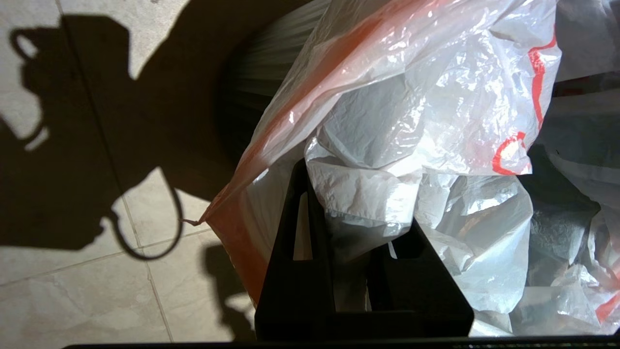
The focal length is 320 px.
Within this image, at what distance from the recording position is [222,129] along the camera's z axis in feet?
1.212

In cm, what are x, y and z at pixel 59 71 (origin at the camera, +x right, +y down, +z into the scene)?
(-23.2, -10.0, 28.8)

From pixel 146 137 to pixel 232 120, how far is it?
93mm

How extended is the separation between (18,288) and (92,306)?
74 millimetres

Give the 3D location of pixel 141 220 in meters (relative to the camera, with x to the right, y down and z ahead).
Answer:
(-0.196, 0.047, 0.363)

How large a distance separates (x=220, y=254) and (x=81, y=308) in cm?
16.7

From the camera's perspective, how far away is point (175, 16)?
312 millimetres

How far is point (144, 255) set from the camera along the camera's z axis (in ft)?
1.241

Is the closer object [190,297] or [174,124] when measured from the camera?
[174,124]

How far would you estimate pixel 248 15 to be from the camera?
34.4 cm

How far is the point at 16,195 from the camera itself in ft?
1.005

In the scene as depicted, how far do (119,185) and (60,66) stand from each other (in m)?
0.125

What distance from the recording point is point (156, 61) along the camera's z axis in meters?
0.318

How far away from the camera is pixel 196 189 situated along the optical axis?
381 millimetres

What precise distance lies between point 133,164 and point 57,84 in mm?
98

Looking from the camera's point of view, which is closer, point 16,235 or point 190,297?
point 16,235

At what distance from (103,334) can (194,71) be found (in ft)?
1.125

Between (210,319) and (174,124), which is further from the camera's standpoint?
(210,319)

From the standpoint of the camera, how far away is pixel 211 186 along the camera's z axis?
1.271ft

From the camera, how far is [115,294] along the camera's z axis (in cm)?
37.9

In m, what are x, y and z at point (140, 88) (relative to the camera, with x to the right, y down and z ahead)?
(-0.174, -0.093, 0.319)
